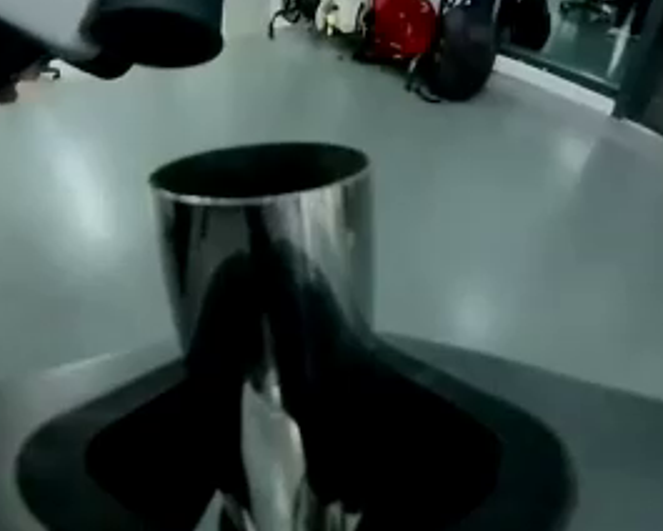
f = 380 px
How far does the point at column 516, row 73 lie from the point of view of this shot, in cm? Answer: roughly 190.0 centimeters
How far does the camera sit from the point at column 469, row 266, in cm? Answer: roughly 101.1 centimeters
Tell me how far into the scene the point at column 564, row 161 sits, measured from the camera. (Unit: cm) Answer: roughly 136.8 centimeters
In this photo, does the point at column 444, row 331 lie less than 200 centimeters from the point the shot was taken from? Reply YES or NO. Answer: YES
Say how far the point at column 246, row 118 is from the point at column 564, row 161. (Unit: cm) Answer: roughly 129.4 centimeters
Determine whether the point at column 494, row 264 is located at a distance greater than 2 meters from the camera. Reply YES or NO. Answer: NO
